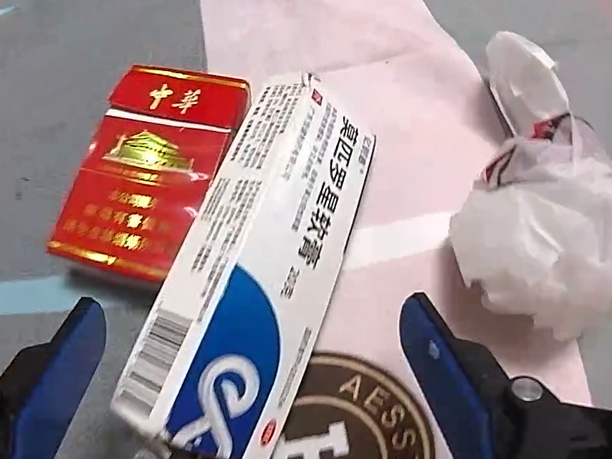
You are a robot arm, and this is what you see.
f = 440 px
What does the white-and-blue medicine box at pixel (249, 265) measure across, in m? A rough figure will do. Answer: It's about 0.05 m across.
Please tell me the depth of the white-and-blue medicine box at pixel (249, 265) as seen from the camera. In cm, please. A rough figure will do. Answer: The camera is 13 cm from the white-and-blue medicine box at pixel (249, 265).
